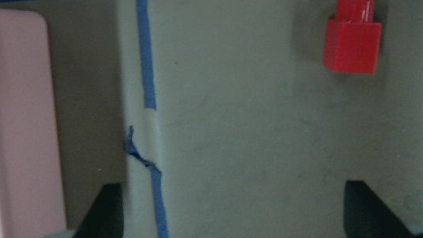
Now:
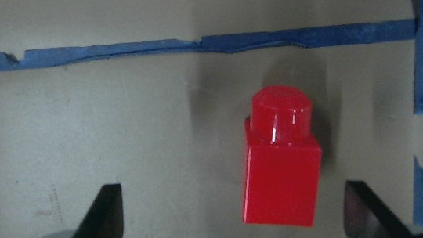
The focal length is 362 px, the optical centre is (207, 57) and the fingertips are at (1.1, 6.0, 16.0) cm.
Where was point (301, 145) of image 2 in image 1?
[368, 22]
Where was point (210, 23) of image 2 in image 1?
out of view
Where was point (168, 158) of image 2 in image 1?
[276, 45]
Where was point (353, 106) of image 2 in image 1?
[395, 10]
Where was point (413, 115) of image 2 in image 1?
out of view
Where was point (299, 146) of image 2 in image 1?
[368, 22]
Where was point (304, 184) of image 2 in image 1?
[370, 46]
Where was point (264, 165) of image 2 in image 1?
[347, 35]
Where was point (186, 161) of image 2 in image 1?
[288, 47]
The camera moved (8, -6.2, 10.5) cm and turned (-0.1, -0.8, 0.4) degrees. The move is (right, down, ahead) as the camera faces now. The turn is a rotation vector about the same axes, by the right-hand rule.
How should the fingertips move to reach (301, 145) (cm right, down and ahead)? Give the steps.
Same point in image 1: (368, 22)
Lens distortion: small
Corrected for the turn = (368, 22) rotated by (0.1, 0.8, -0.4) degrees = (374, 20)
Shift in y = 20 − 145 = -125 px
Pixels from centre = 20 − 57 = -37 px
Depth = (focal length × move down − pixels from centre × move ahead) ÷ shift = (362 × (-6.2) − (-37) × 10.5) ÷ (-125) = (-2244.4 − (-388.5)) ÷ (-125) = -1855.9 ÷ (-125) = 14.8 cm
Right of the camera = (x − centre x) × depth ÷ focal length = (301 − 207) × 14.8 ÷ 362 = 3.8 cm
Down from the camera = (y − centre y) × depth ÷ focal length = (145 − 57) × 14.8 ÷ 362 = 3.6 cm
From the fingertips = (right, down, depth) − fingertips = (3.8, 3.6, 14.8) − (1.1, 6.0, 16.0) = (2.7, -2.4, -1.2) cm
If I closed now, would that point be between the fingertips? no
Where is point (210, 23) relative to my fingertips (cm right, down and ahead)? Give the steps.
Same point in image 1: out of view, so can't triangulate
Depth ≈ 17.3 cm
Right of the camera = (x − centre x) × depth ÷ focal length = (210 − 207) × 17.3 ÷ 362 = 0.1 cm
Down from the camera = (y − centre y) × depth ÷ focal length = (23 − 57) × 17.3 ÷ 362 = -1.6 cm
From the fingertips = (right, down, depth) − fingertips = (0.1, -1.6, 17.3) − (1.1, 6.0, 16.0) = (-1.0, -7.6, 1.3) cm
If I closed now, would that point be between the fingertips? no
